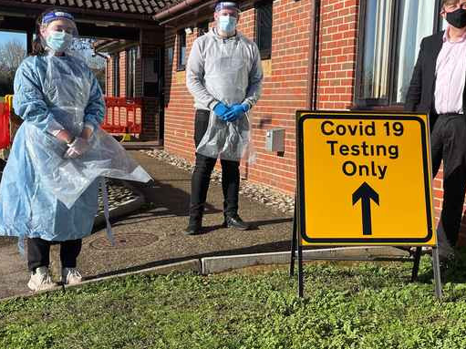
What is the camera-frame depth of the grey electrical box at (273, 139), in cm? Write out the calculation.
Opposite edges: (275, 128), (275, 152)
Actual size parallel to the image plane ≈ 34.0 cm
Apparent size = 152 - 128 = 24 px
Focal length ≈ 480 px
Distance from the camera = focal length · actual size / apparent size = 480 · 34.0 / 24 = 680.0 cm
